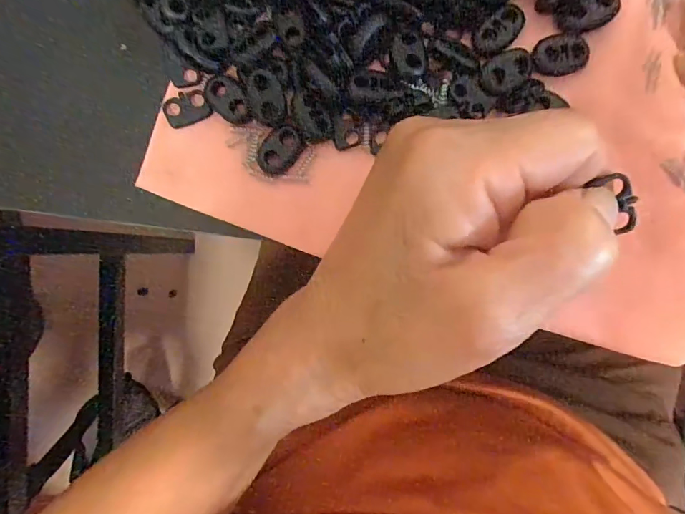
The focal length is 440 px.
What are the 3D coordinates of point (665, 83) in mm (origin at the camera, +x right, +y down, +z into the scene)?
(126, -68, 172)

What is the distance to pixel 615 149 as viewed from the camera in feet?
0.569

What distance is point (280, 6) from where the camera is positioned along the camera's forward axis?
0.559ft

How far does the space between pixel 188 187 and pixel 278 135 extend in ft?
0.139

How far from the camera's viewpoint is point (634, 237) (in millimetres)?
175

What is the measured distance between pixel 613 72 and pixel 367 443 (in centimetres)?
22.3

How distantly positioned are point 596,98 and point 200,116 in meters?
0.157

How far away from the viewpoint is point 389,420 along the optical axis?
273mm

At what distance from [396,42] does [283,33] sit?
0.044 m

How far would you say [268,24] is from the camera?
17.2cm

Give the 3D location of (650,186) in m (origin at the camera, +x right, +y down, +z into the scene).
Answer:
(0.121, -0.028, 0.174)

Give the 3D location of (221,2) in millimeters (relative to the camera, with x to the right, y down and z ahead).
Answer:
(-47, -99, 171)

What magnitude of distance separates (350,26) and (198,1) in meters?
0.060

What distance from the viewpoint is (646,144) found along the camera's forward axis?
6.83 inches

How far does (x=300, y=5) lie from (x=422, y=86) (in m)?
0.056

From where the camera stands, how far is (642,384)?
349 mm

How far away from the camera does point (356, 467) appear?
0.833 feet

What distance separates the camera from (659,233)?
0.174 metres
